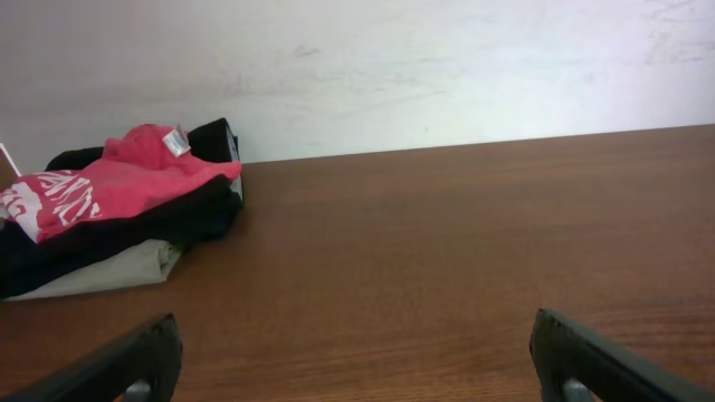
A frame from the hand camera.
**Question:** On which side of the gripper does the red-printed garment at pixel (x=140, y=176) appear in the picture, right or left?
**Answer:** Left.

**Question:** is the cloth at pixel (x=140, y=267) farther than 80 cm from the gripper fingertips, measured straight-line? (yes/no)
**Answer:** No.

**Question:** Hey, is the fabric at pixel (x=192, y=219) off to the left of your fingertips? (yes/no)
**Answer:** Yes.

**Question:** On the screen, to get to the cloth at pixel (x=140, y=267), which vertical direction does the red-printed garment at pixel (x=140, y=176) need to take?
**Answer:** Down.

